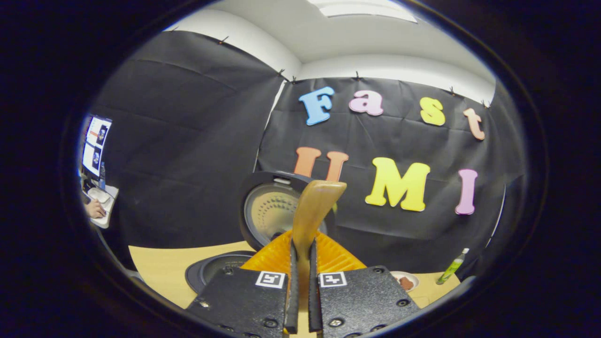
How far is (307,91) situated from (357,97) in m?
0.39

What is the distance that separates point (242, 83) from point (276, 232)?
1.04 m

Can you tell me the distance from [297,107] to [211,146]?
0.66m

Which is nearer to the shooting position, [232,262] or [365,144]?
[232,262]

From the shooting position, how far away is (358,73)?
0.90m

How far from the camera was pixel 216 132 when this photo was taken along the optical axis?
0.77 metres

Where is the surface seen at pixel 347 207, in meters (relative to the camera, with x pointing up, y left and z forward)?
(-0.213, -0.248, 0.763)

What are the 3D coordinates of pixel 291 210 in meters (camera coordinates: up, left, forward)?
(-0.074, 0.016, 0.255)

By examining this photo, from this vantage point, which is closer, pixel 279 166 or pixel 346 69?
pixel 279 166

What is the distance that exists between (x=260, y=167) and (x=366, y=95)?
0.92 meters

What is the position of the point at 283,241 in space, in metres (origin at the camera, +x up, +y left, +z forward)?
(-0.066, 0.014, 0.115)

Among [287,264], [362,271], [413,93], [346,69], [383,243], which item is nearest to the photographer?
[362,271]

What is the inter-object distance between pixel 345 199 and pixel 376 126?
530mm

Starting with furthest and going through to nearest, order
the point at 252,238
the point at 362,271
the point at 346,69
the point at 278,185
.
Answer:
the point at 346,69 → the point at 252,238 → the point at 278,185 → the point at 362,271

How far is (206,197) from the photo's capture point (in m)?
0.75

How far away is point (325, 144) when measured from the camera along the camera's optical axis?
2.929ft

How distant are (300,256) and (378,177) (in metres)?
0.77

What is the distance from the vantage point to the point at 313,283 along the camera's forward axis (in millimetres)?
62

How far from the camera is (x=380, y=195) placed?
72.1 cm

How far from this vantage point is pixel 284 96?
1.08 m

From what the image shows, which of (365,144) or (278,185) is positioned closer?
(278,185)

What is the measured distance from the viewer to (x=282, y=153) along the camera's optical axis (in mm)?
955

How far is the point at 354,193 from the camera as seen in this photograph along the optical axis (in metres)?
0.77
